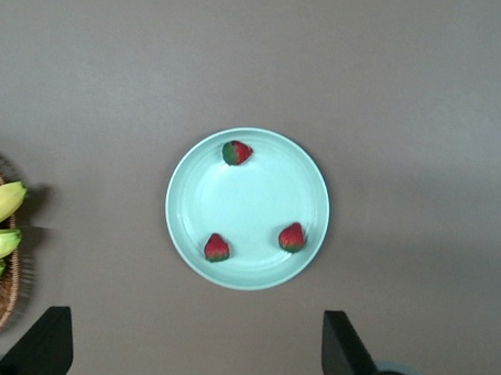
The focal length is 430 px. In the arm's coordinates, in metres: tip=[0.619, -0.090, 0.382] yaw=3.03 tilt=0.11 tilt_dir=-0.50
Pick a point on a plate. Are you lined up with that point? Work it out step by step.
Plate: pixel (247, 201)
Spot straight below the gripper: (247, 208)
Offset right in the picture ≈ 0.000 m
Offset up in the picture ≈ 0.009 m
Picture right, in the arm's axes = (cos(yaw), sin(yaw)) = (cos(3.03), sin(3.03)) = (-0.994, 0.111)
Picture up, in the arm's axes = (-sin(yaw), cos(yaw)) = (-0.111, -0.994)
Move = offset right × picture right + offset up × picture up = 0.000 × (-0.994, 0.111) + 0.009 × (-0.111, -0.994) = (-0.001, -0.009) m
Target = tip + move = (0.619, -0.090) + (-0.001, -0.009) = (0.618, -0.099) m
Length of the move = √((-0.001)² + (-0.009)²) = 0.009 m
Lined up (within 0.02 m)? 0.009 < 0.02, so yes
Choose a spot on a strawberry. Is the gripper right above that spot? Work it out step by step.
Strawberry: pixel (235, 152)
Spot straight below the gripper: (247, 208)
Offset right in the picture ≈ -0.012 m
Offset up in the picture ≈ 0.072 m
Picture right, in the arm's axes = (cos(yaw), sin(yaw)) = (cos(3.03), sin(3.03)) = (-0.994, 0.111)
Picture up, in the arm's axes = (-sin(yaw), cos(yaw)) = (-0.111, -0.994)
Move = offset right × picture right + offset up × picture up = -0.012 × (-0.994, 0.111) + 0.072 × (-0.111, -0.994) = (0.004, -0.073) m
Target = tip + move = (0.619, -0.090) + (0.004, -0.073) = (0.623, -0.163) m
Length of the move = √(0.004² + (-0.073)²) = 0.073 m
Lined up (within 0.02 m)? 0.073 ≥ 0.02, so no
